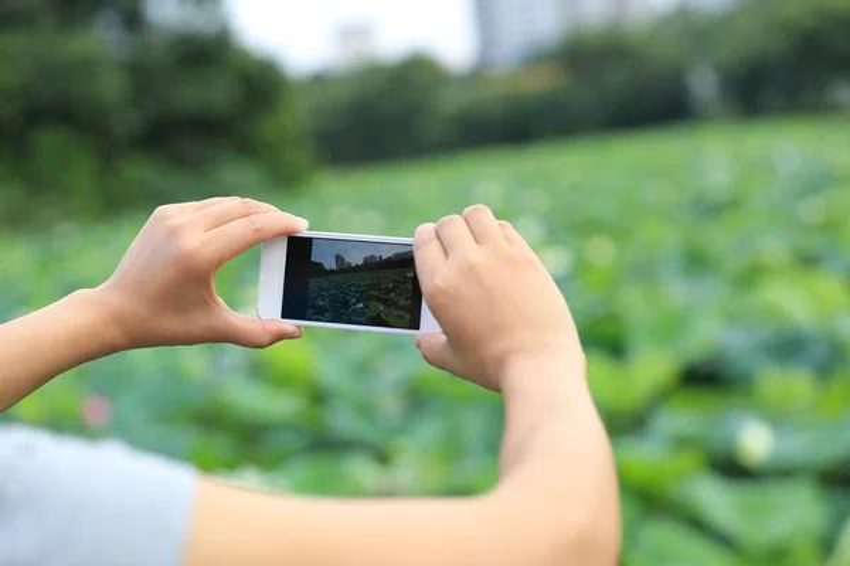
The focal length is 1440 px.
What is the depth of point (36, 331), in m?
0.930
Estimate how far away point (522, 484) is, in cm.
77.3
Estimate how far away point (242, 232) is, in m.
0.919
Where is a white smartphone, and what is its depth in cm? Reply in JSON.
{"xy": [343, 283], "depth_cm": 97.1}
